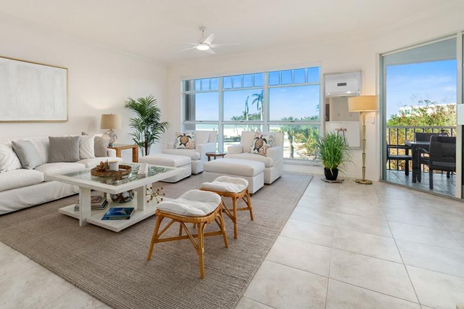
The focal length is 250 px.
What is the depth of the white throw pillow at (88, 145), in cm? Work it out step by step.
Edge pixels: (86, 135), (87, 159)
Physical span: about 40.7 cm
Apparent span = sqrt((87 - 86)^2 + (159 - 135)^2) = 24 px
Depth = focal length * physical span / apparent span = 250 * 40.7 / 24 = 424.0 cm
